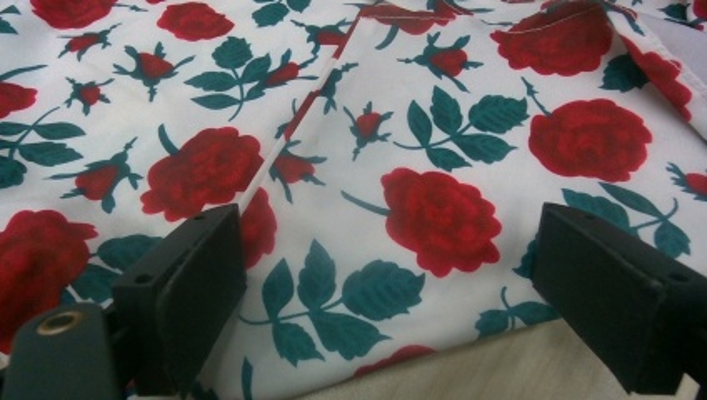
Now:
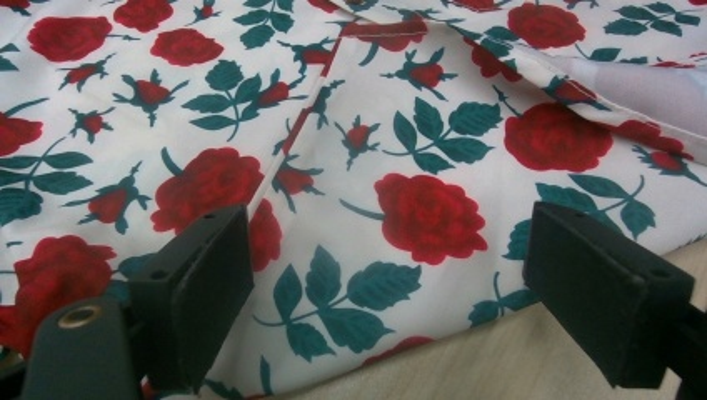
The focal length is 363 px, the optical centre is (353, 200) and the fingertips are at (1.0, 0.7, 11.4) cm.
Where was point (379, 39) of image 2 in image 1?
[399, 21]
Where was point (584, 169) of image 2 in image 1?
[615, 180]
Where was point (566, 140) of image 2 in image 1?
[596, 148]
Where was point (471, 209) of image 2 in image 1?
[486, 211]
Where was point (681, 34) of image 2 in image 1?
out of view
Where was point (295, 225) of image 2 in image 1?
[292, 217]
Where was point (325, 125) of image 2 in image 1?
[333, 110]
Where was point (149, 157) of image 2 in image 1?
[145, 134]
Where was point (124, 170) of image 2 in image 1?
[117, 146]
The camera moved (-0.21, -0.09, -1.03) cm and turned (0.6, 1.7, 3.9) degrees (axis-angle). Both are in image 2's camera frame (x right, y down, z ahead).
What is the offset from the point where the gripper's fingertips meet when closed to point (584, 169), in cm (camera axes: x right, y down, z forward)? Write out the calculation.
Same point in image 1: (615, 180)
Lens distortion: small
With the camera's turn undone = (615, 180) rotated by (-0.6, -1.7, -3.9) degrees = (597, 167)
Disparity in x = 597 − 584 = 13 px
Pixels from centre = 597 − 353 = 244 px
Depth = (focal length × move right − pixels from centre × move ahead) / disparity = (363 × (-0.21) − 244 × (-1.03)) / 13 = (-76.23 − (-251.32)) / 13 = 175.09 / 13 = 13.5 cm
Right of the camera = (x − centre x) × depth / focal length = (584 − 353) × 13.5 / 363 = 8.6 cm
Down from the camera = (y − centre y) × depth / focal length = (169 − 200) × 13.5 / 363 = -1.2 cm
Offset = (right, down, depth) − fingertips = (8.6, -1.2, 13.5) − (1.0, 0.7, 11.4) = (7.6, -1.9, 2.1) cm
Is that point where the fingertips would close? no
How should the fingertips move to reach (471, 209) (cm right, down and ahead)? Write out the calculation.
Same point in image 1: (486, 211)
Lens distortion: small
With the camera's turn undone = (486, 211) rotated by (-0.6, -1.7, -3.9) degrees = (475, 206)
Disparity in x = 475 − 471 = 4 px, too small to triangulate
Depth ≈ 12.2 cm
Right of the camera = (x − centre x) × depth / focal length = (471 − 353) × 12.2 / 363 = 4.0 cm
Down from the camera = (y − centre y) × depth / focal length = (209 − 200) × 12.2 / 363 = 0.3 cm
Offset = (right, down, depth) − fingertips = (4.0, 0.3, 12.2) − (1.0, 0.7, 11.4) = (3.0, -0.4, 0.8) cm
Is that point where the fingertips would close? maybe
